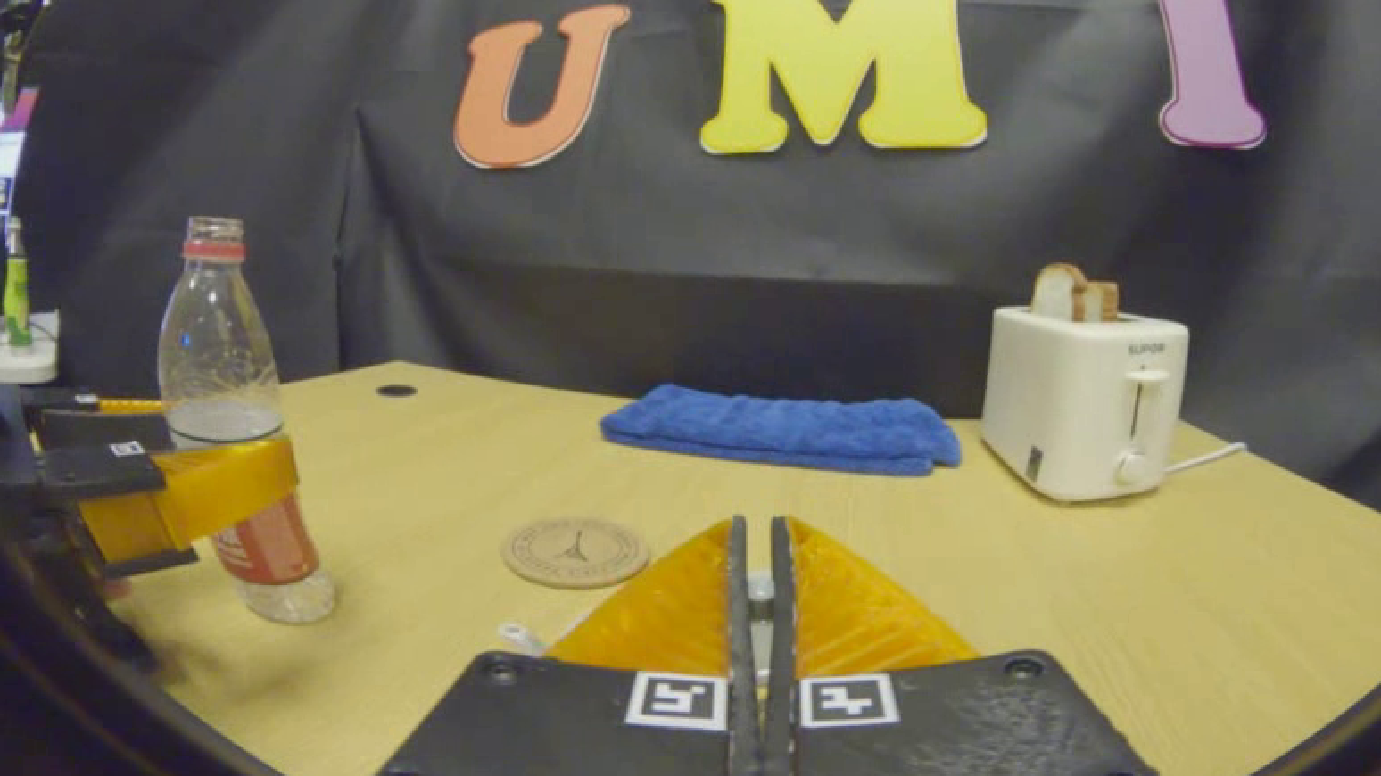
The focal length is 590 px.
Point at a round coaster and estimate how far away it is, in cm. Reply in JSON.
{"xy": [566, 553], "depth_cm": 33.2}
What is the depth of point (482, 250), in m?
0.860
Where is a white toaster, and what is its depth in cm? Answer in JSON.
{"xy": [1082, 393], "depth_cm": 40.4}
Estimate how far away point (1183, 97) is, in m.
0.521
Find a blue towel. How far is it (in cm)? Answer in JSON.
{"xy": [882, 437], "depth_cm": 57.7}
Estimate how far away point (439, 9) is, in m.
0.930
